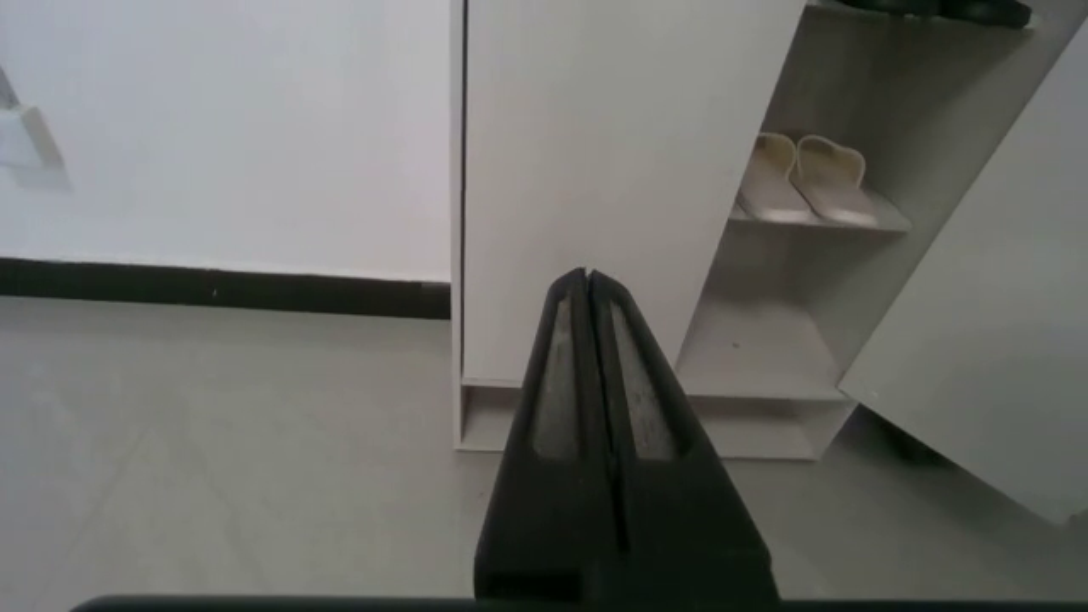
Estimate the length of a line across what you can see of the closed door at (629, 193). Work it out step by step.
True span: about 21.4 cm
Edge pixels: (463, 184), (732, 199)
Span in the image = sqrt((732 - 463)^2 + (199 - 184)^2) = 269 px
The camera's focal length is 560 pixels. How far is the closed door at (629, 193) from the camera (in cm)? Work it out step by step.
Depth = focal length * true span / span in the image = 560 * 21.4 / 269 = 44.6 cm
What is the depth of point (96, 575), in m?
0.536
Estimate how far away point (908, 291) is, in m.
0.533
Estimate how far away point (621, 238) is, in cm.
46.1
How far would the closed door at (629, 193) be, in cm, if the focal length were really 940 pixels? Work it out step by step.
Depth = focal length * true span / span in the image = 940 * 21.4 / 269 = 74.8 cm
